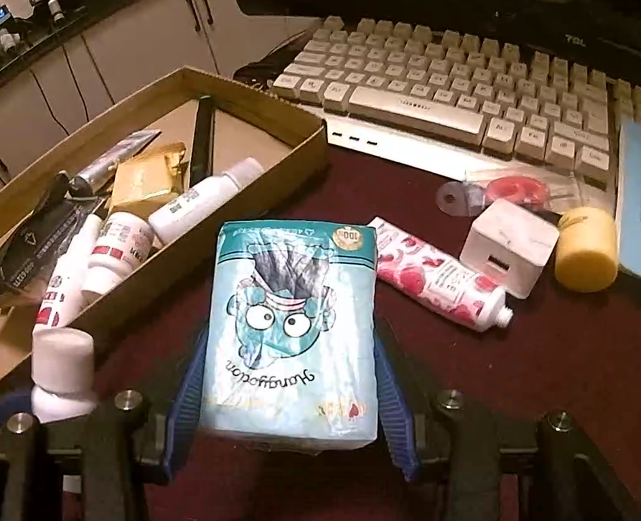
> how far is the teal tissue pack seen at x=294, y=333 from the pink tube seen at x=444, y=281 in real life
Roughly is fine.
0.11 m
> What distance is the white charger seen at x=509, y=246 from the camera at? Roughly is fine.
0.17 m
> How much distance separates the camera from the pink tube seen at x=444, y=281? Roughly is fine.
0.19 m
